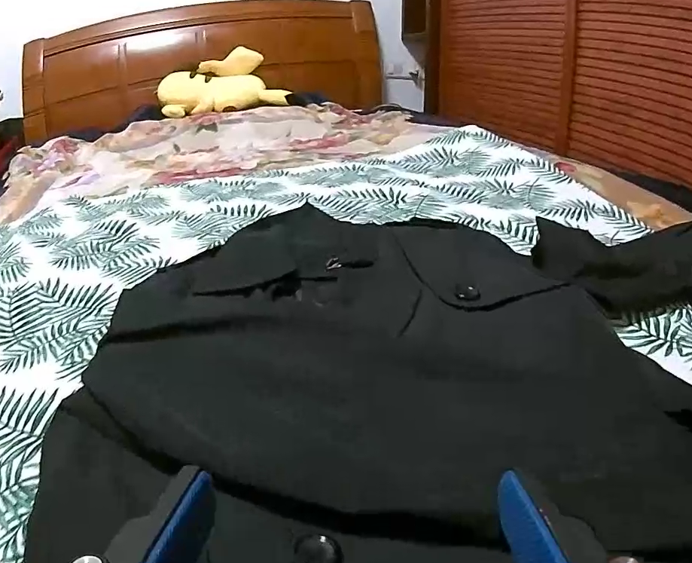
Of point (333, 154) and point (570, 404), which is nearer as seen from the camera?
point (570, 404)

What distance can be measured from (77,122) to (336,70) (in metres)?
0.965

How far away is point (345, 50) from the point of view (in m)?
1.669

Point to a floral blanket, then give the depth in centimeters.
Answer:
(232,142), 123.4 centimeters

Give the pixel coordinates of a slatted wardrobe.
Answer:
[669, 17]

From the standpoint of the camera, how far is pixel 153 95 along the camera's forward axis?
1.450 metres

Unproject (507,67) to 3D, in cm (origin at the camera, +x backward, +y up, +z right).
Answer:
(-116.7, 62.0, 44.1)

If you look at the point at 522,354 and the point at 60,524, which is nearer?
the point at 60,524

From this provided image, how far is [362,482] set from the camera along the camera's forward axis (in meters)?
0.201

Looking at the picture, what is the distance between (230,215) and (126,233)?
0.476ft

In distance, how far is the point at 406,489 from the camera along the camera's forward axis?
19.5 cm

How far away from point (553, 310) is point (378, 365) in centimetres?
15.7

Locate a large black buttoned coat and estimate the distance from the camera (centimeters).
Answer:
(367,364), 29.3 centimeters

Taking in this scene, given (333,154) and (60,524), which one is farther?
(333,154)

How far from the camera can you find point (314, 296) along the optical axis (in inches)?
15.48

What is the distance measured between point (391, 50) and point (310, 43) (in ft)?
1.197

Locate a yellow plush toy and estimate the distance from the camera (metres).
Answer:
(217, 85), 1.392 metres

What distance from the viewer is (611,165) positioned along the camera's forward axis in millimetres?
865

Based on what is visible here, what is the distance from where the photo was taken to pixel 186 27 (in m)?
1.438

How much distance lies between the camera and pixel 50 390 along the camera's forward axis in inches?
11.44

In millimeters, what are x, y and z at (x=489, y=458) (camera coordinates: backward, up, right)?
(-211, -86, 71)
